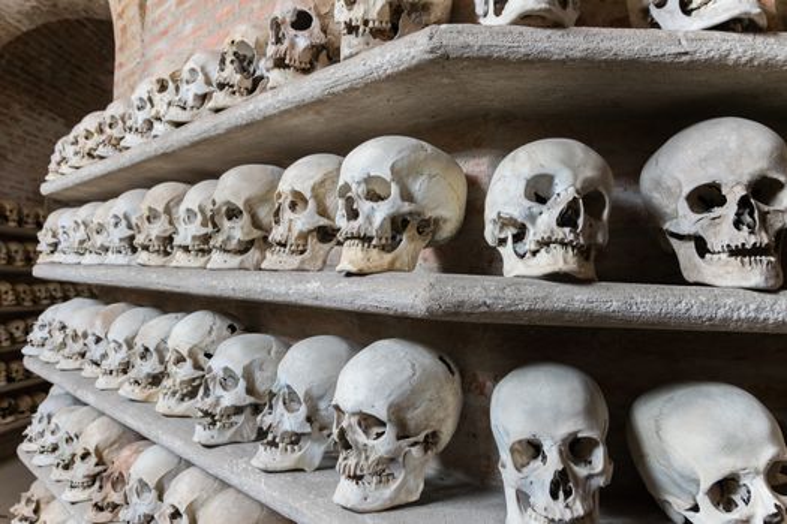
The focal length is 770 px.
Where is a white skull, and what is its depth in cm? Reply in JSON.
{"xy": [392, 422], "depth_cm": 86.4}
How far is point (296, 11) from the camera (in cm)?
108.7
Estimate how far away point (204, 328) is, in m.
1.23
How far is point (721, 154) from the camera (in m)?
0.82
